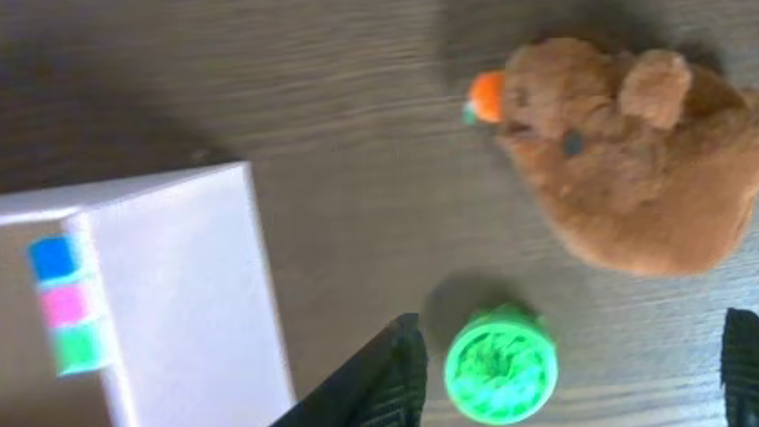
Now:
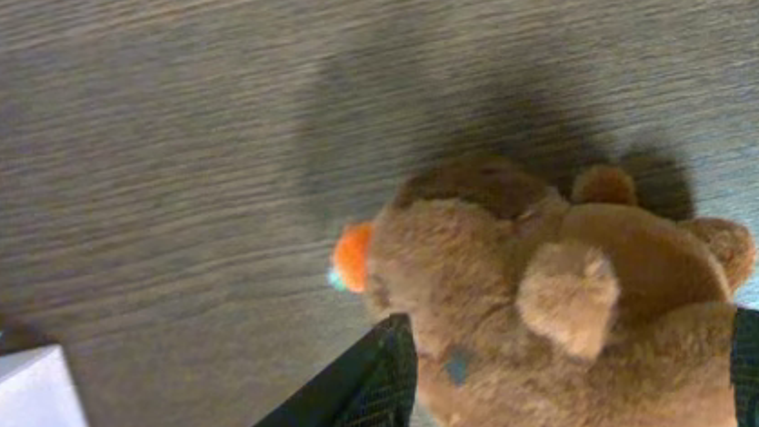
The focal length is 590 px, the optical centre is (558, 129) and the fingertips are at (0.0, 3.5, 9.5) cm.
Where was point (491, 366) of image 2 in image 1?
[597, 143]
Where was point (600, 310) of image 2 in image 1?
[679, 90]
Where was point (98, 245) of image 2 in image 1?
[282, 88]
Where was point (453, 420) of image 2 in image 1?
[563, 192]
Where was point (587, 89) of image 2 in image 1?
out of view
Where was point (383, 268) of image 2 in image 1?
[524, 79]
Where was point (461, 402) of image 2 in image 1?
[571, 173]
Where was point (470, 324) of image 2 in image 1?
[583, 116]
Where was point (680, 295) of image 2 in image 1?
[722, 105]
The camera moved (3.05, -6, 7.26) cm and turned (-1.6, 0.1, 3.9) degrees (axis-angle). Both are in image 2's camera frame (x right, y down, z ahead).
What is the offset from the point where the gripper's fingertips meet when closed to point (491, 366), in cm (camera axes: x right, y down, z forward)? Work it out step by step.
In image 1: (597, 143)
Lens distortion: small
Without the rotation = (597, 143) rotated by (1.6, -0.1, -3.9) degrees = (596, 124)
Parallax in y = 124 - 366 = -242 px
Pixels from centre = 124 - 129 = -5 px
Depth = (focal length * move down - pixels from centre * move ahead) / parallax = (590 * (-6) - (-5) * 7.26) / (-242) = (-3540 - (-36.3)) / (-242) = -3503.7 / (-242) = 14.5 cm
Right of the camera = (x - centre x) * depth / focal length = (491 - 558) * 14.5 / 590 = -1.6 cm
Down from the camera = (y - centre y) * depth / focal length = (366 - 129) * 14.5 / 590 = 5.8 cm
Offset = (right, down, depth) - fingertips = (-1.6, 5.8, 14.5) - (0.0, 3.5, 9.5) = (-1.6, 2.3, 5.0) cm
Would closing now pinch that exact spot? no
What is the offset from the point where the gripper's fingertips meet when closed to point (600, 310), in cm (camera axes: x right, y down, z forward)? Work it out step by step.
In image 1: (679, 90)
Lens distortion: small
Without the rotation = (679, 90) rotated by (1.6, -0.1, -3.9) degrees = (675, 65)
Parallax in y = 65 - 310 = -245 px
Pixels from centre = 65 - 129 = -64 px
Depth = (focal length * move down - pixels from centre * move ahead) / parallax = (590 * (-6) - (-64) * 7.26) / (-245) = (-3540 - (-464.64)) / (-245) = -3075.36 / (-245) = 12.6 cm
Right of the camera = (x - centre x) * depth / focal length = (600 - 558) * 12.6 / 590 = 0.9 cm
Down from the camera = (y - centre y) * depth / focal length = (310 - 129) * 12.6 / 590 = 3.9 cm
Offset = (right, down, depth) - fingertips = (0.9, 3.9, 12.6) - (0.0, 3.5, 9.5) = (0.9, 0.4, 3.1) cm
Would closing now pinch that exact spot? no
